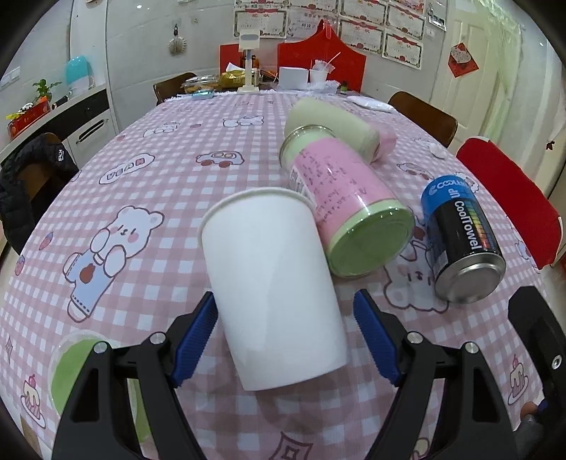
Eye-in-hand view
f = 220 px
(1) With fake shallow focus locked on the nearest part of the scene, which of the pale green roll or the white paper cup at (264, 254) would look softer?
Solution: The pale green roll
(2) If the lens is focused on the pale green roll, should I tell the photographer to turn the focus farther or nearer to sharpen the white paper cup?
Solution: Nearer
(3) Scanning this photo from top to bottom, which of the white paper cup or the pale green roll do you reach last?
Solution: The white paper cup
